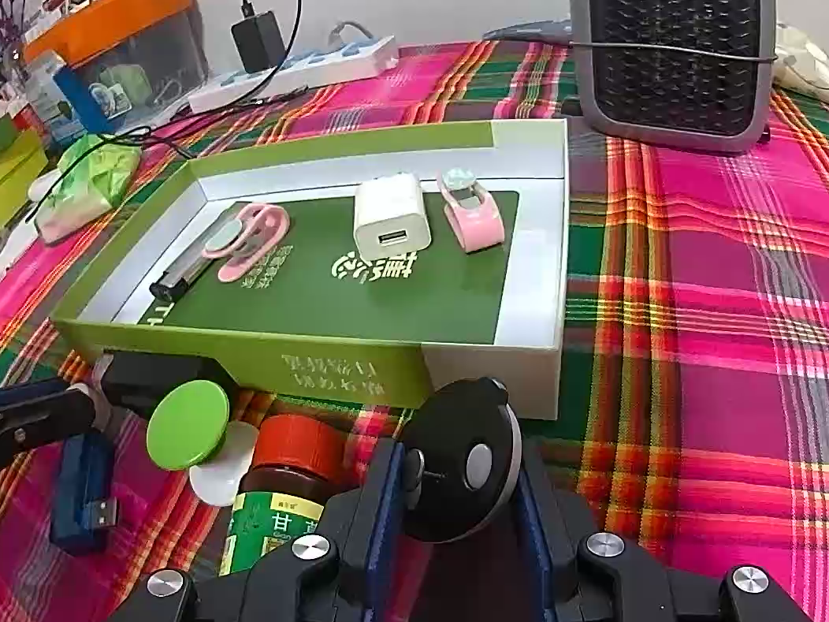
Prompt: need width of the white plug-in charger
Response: Probably around 0.031 m.

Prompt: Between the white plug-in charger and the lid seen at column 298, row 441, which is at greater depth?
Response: The white plug-in charger sits farther back.

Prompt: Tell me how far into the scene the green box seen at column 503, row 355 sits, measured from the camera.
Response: 0.130 m or so.

